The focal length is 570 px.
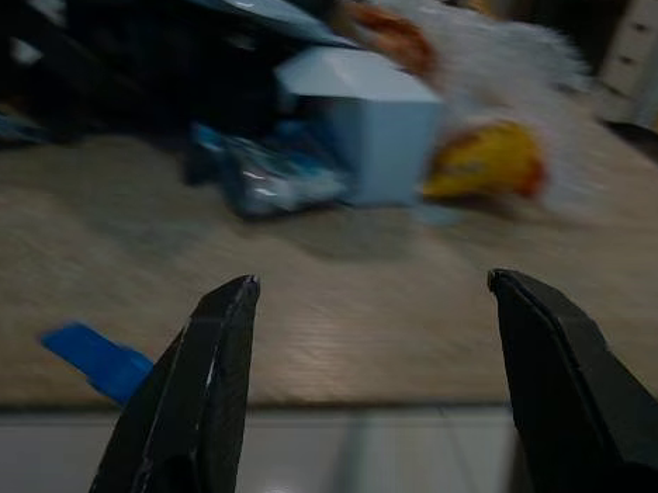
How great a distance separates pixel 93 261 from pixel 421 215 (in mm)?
173

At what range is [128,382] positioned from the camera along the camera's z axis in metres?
0.198

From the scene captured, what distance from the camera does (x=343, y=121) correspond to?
1.021 feet

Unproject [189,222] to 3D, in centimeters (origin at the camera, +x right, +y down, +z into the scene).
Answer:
(-7.0, -1.2, 28.4)

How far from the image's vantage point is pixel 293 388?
0.206 metres

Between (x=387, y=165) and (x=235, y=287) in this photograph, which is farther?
(x=387, y=165)

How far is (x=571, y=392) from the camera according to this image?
0.078 meters

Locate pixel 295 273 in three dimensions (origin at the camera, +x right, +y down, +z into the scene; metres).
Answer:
(-0.015, 0.012, 0.262)

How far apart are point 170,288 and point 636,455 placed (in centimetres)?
20.0

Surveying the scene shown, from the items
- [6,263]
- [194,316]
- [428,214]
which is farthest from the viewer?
[428,214]

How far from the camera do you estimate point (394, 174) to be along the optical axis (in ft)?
1.043

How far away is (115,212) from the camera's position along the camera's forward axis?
0.282m

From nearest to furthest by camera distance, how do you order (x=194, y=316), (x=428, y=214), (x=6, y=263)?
(x=194, y=316) → (x=6, y=263) → (x=428, y=214)

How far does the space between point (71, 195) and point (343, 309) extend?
0.502 ft

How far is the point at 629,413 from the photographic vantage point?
7.2 cm

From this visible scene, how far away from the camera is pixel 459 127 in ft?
1.070

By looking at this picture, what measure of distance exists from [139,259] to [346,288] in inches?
3.66

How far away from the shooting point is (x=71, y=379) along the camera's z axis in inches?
7.69

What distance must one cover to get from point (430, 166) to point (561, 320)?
0.833 feet

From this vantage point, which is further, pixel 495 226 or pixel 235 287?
pixel 495 226

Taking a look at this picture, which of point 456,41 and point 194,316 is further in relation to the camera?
point 456,41

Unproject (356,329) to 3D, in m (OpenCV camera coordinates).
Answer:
(0.011, 0.034, 0.236)

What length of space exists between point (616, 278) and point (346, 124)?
166 mm
